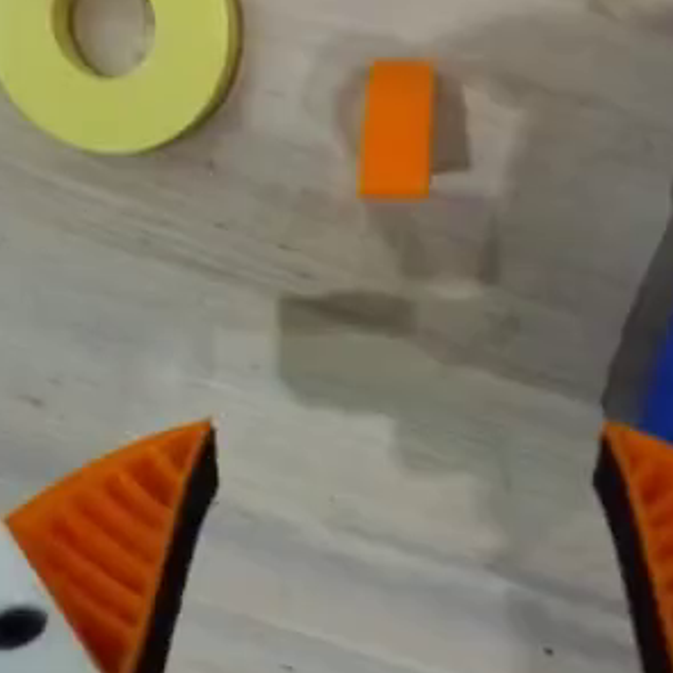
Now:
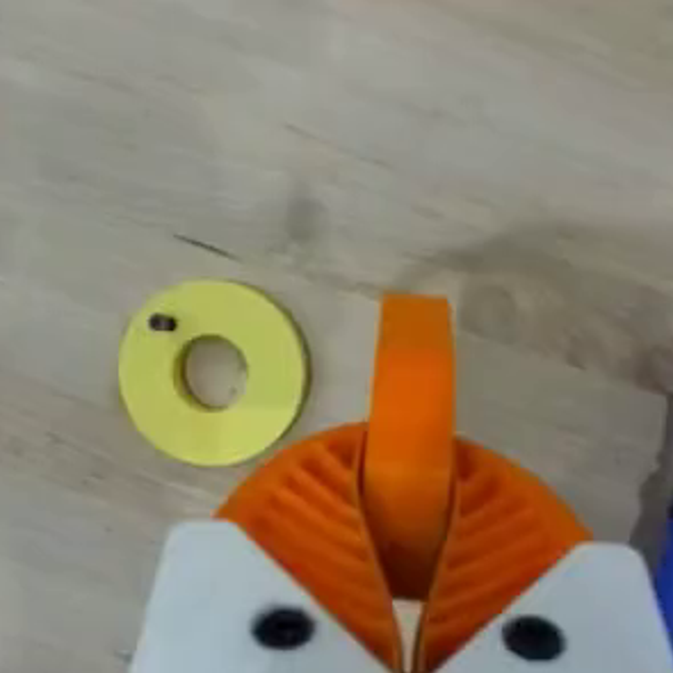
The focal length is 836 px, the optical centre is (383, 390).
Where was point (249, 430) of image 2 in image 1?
[162, 106]
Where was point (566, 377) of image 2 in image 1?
[586, 27]
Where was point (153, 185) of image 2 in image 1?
out of view
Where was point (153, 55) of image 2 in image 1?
out of view
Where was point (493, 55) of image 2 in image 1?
out of view
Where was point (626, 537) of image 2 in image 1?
[654, 246]
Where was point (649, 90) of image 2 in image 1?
out of view
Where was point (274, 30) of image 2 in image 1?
out of view
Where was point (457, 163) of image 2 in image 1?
out of view
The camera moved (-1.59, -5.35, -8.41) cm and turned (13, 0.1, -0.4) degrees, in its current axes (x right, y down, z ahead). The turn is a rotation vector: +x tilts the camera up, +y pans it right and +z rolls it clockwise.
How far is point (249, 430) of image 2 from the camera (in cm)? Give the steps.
Same point in image 1: (162, 106)
Lens distortion: small
With the camera's turn undone = (162, 106) rotated by (-13, -0.1, 0.4) degrees = (172, 304)
Parallax in y = 304 − 430 = -126 px
Pixels from centre = 304 − 390 = -86 px
Depth = (focal length × move down − pixels from centre × move ahead) / parallax = (836 × (-5.35) − (-86) × (-8.41)) / (-126) = (-4472.6 − 723.26) / (-126) = -5195.86 / (-126) = 41.2 cm
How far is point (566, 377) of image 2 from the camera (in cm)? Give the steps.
Same point in image 1: (586, 27)
Lens distortion: small
With the camera's turn undone = (586, 27) rotated by (-13, -0.1, 0.4) degrees = (573, 237)
Parallax in y = 237 − 377 = -140 px
Pixels from centre = 237 − 390 = -153 px
Depth = (focal length × move down − pixels from centre × move ahead) / parallax = (836 × (-5.35) − (-153) × (-8.41)) / (-140) = (-4472.6 − 1286.73) / (-140) = -5759.33 / (-140) = 41.1 cm
